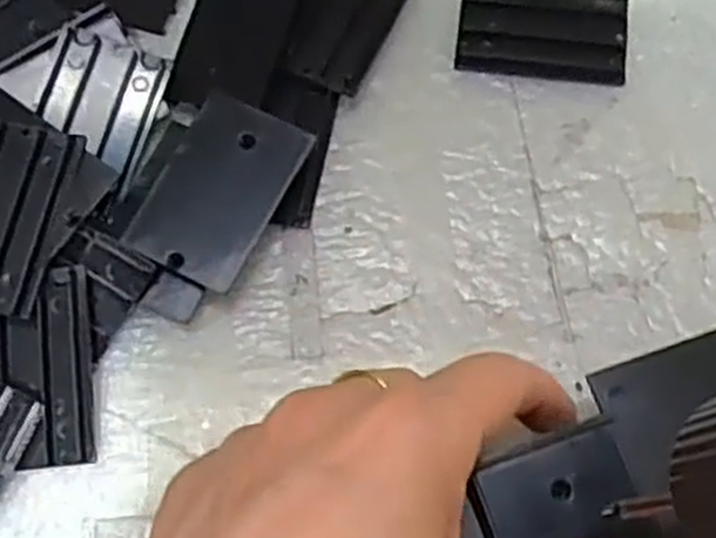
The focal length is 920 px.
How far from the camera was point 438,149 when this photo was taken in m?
0.29

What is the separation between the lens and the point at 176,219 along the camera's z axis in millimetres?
268

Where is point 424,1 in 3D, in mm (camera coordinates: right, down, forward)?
(22, -90, 309)

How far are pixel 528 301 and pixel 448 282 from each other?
2.4 cm

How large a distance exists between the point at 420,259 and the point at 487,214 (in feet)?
0.08

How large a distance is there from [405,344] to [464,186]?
0.05 metres

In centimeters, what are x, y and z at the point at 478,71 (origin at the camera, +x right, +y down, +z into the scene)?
(3.9, -6.5, 29.9)

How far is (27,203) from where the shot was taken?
25.6 cm

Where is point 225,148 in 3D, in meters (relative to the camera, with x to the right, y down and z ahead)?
(-0.039, -0.036, 0.272)

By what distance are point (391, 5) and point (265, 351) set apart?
12.2 centimetres

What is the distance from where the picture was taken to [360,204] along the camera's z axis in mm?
283

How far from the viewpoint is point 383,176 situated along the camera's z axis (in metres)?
0.29

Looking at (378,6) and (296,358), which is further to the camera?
(378,6)

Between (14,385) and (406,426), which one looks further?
(14,385)

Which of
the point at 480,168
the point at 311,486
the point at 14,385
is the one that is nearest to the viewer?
the point at 311,486

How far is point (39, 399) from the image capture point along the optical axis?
0.25m

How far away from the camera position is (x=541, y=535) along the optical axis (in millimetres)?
219

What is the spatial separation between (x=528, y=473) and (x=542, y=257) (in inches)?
3.05

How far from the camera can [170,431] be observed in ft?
0.85

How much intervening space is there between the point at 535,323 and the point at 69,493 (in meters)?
0.14

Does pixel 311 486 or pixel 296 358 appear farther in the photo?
pixel 296 358

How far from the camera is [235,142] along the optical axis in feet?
0.90

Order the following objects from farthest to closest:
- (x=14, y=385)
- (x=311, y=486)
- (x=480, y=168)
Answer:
(x=480, y=168), (x=14, y=385), (x=311, y=486)
